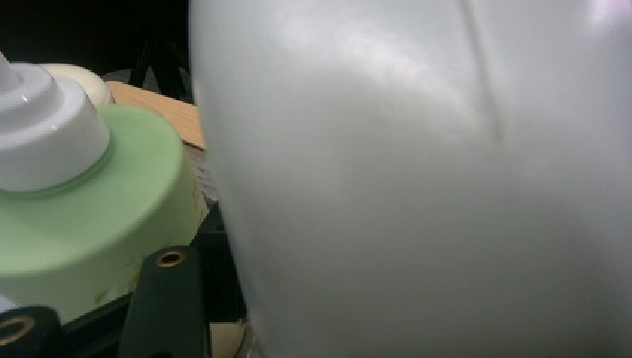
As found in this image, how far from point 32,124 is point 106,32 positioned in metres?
1.423

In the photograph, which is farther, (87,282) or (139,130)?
(139,130)

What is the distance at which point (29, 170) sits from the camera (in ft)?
0.303

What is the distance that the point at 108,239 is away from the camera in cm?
9.8

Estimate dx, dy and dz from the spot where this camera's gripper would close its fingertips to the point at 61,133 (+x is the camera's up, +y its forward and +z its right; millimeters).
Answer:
(20, -19, -83)

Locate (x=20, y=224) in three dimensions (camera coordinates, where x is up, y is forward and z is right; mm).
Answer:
(-14, 96, -88)

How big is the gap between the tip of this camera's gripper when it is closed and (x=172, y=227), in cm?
6.2

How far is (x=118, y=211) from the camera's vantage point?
10.2 cm

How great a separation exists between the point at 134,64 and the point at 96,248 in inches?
57.40

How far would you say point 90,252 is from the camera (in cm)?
9.6

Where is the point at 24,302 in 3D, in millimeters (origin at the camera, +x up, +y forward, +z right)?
(-39, 101, -91)

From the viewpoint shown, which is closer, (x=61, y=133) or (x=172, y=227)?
(x=61, y=133)

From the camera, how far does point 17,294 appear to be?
0.321 ft

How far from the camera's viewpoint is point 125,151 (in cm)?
11.6

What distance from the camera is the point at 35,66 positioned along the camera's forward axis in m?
0.094

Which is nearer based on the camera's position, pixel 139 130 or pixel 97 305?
pixel 97 305

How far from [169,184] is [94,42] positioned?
143.4 cm

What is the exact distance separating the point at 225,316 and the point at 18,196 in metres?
0.075

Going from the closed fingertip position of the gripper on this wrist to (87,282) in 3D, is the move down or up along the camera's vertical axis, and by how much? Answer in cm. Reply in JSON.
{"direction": "down", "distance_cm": 2.7}

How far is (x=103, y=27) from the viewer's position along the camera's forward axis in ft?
3.903

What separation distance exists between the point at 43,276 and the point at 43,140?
4.0 centimetres

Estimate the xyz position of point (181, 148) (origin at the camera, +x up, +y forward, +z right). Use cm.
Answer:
(1.1, 12.2, -5.1)

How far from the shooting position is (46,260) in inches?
3.67
